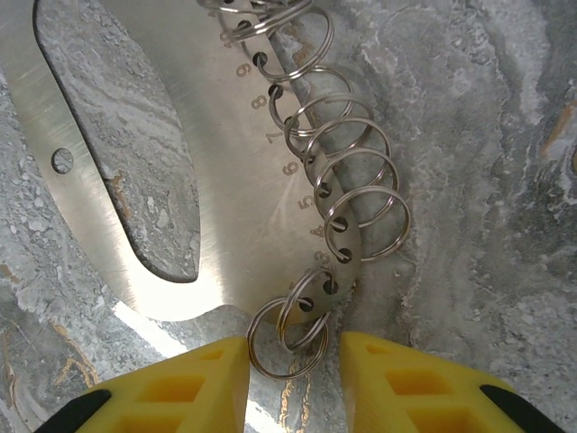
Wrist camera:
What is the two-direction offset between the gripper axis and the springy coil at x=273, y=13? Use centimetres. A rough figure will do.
left: 1 centimetre and up: 8 centimetres
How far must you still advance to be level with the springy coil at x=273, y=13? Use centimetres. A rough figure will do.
4 centimetres
